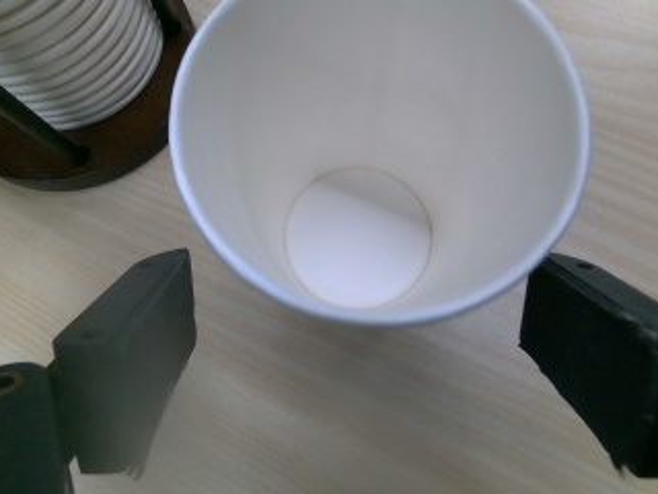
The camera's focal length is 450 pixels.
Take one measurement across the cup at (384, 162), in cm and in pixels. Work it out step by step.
Real size ~ 7.3 cm
Edge pixels: (173, 162), (587, 162)
Size in the image = 587 - 173 = 414 px
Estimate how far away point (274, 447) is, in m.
0.150
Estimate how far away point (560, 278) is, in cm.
8.4
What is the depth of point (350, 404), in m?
0.152
